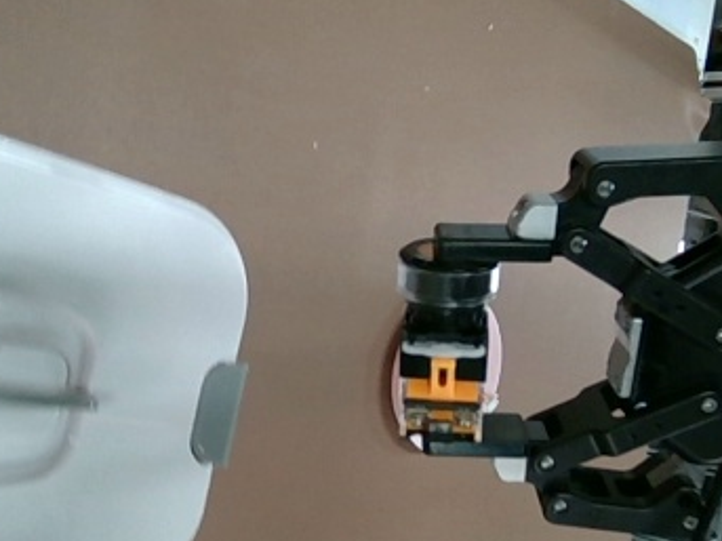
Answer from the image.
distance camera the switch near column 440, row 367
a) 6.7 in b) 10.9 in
b
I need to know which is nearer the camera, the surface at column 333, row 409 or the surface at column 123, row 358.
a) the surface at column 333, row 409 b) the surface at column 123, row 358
b
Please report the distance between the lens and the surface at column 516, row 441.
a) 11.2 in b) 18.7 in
a
